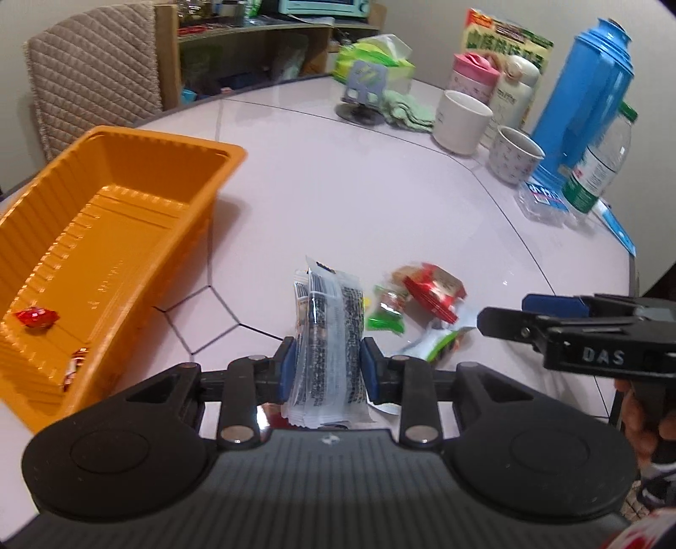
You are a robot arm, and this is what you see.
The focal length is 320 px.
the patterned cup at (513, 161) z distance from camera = 0.395 meters
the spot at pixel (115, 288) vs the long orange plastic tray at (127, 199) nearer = the spot at pixel (115, 288)
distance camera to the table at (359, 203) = 0.343 meters
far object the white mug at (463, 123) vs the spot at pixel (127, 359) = the white mug at (463, 123)
